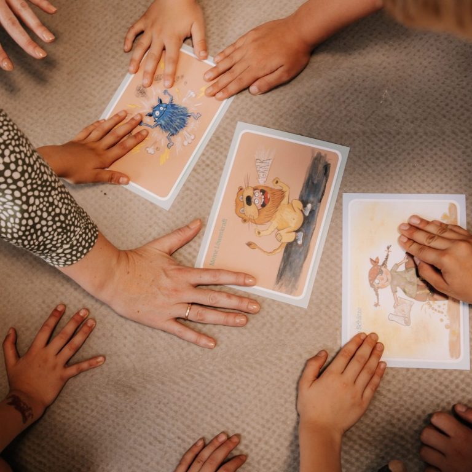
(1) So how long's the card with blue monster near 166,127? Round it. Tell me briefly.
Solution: I'd put the card with blue monster near 166,127 at 20 cm.
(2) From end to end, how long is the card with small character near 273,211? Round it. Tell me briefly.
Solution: Best guess, 20 cm.
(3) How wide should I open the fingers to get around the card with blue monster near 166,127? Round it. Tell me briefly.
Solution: Looks like 14 cm.
